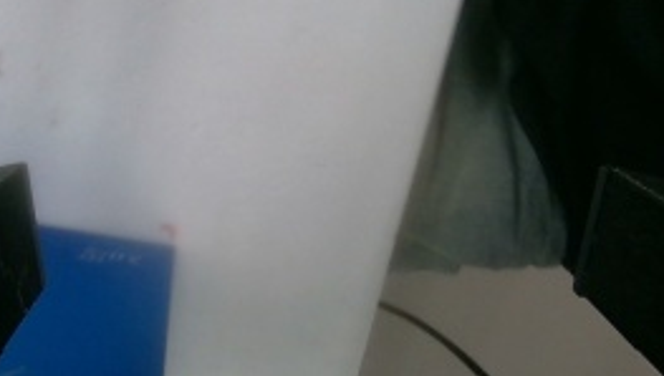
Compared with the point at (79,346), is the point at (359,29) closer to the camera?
No
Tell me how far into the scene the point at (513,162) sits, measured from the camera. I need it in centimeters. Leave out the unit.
46.9
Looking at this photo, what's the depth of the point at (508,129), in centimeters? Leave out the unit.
46.5
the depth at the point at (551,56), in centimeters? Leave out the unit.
42.1
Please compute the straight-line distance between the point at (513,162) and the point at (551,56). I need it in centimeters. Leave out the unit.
9.0
